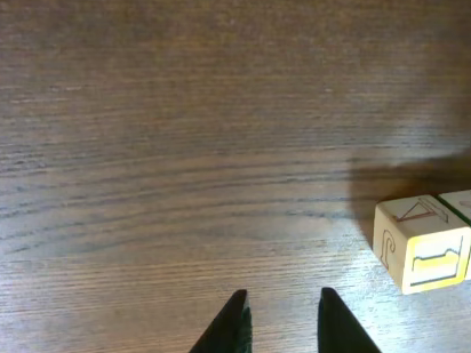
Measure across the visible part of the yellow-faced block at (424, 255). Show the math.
Real size ≈ 4.2 cm
Edges: (416, 196), (429, 288)
Size in pixels = sqrt((429 - 416)^2 + (288 - 196)^2) = 93 px
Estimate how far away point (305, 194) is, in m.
0.166
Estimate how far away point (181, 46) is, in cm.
13.2
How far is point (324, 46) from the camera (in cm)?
14.2
